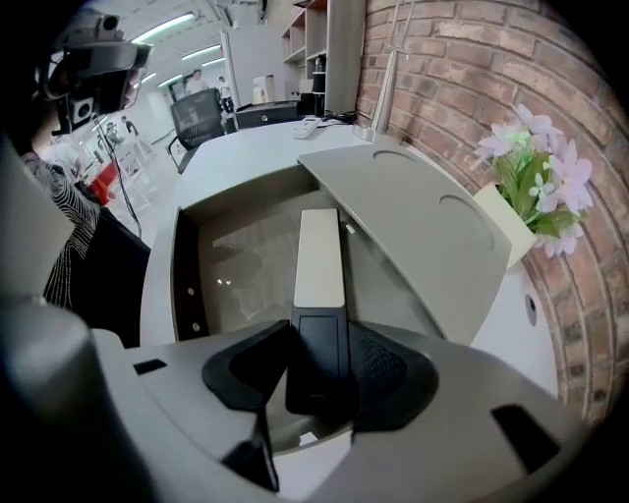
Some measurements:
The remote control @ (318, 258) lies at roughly 116 mm from the camera.
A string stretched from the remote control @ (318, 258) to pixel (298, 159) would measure 128 mm.
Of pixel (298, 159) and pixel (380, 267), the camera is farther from pixel (298, 159).
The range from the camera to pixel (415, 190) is 136 mm.
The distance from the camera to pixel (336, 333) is 95 mm.
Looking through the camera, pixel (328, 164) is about 154 mm away.
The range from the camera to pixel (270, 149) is 280 mm.
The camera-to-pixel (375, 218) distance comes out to 112 mm.
